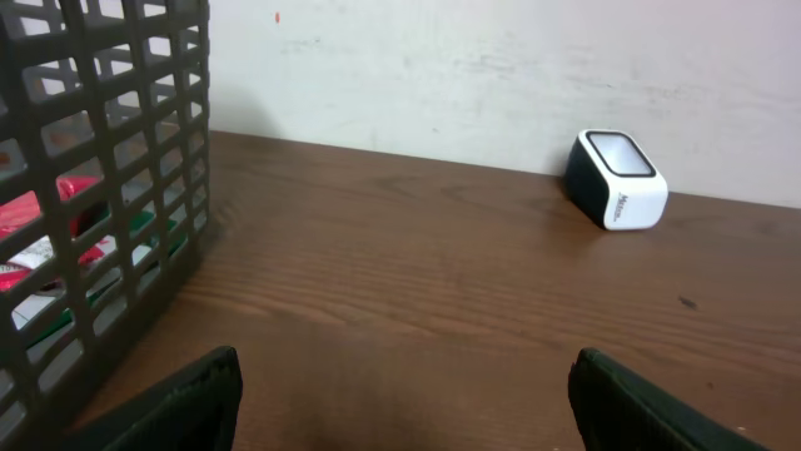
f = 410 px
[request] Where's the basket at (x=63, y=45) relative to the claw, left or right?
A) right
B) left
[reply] B) left
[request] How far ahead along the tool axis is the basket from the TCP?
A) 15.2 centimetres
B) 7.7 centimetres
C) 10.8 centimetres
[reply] C) 10.8 centimetres
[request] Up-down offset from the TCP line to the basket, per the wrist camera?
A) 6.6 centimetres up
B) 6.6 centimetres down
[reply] A) 6.6 centimetres up
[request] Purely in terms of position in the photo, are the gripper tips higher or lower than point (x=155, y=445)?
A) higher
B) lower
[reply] A) higher
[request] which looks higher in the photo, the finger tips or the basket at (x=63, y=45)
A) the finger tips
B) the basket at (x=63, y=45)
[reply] B) the basket at (x=63, y=45)
